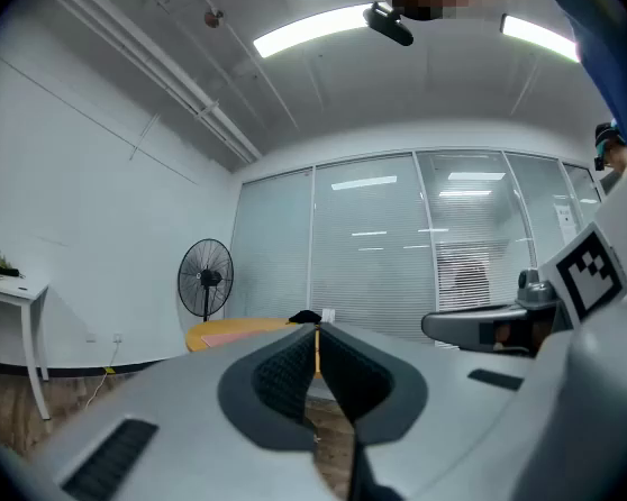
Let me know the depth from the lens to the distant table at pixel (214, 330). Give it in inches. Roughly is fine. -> 31 inches
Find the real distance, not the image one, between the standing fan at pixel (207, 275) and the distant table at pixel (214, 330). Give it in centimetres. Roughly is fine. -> 87 centimetres
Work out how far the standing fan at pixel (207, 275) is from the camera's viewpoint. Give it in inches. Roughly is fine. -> 58 inches
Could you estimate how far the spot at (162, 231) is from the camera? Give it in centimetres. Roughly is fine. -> 134 centimetres
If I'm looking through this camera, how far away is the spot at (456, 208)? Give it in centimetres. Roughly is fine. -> 120 centimetres
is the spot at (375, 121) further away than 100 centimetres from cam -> Yep
